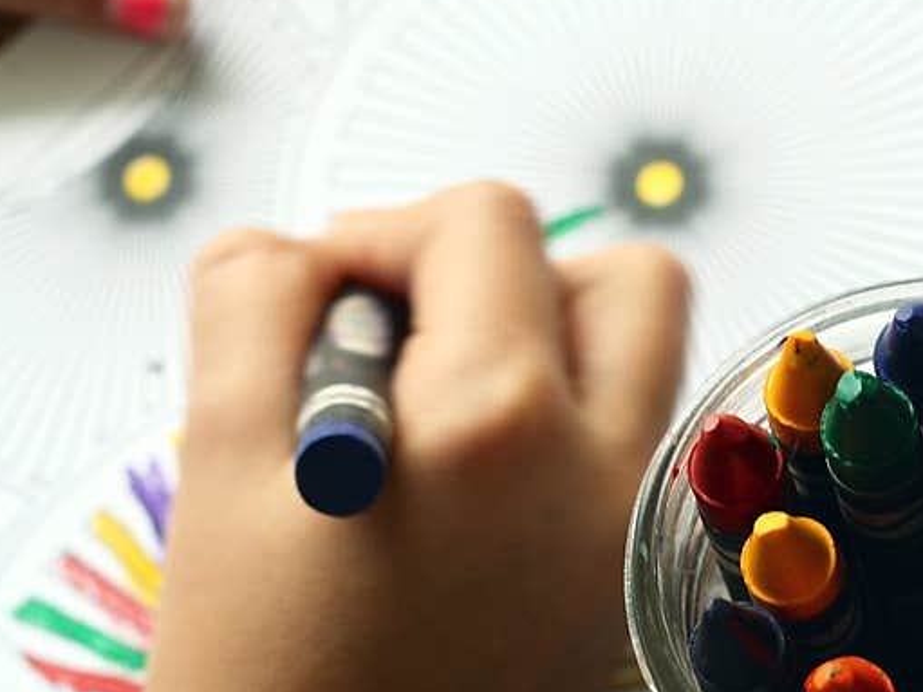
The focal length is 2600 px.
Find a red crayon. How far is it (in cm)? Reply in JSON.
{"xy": [734, 486], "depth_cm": 30.2}
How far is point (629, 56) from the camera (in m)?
0.45
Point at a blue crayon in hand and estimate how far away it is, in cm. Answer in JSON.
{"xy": [349, 403], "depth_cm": 37.4}
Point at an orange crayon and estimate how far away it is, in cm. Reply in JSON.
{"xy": [802, 414], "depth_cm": 30.3}
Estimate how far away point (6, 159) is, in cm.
45.1
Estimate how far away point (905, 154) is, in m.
0.43
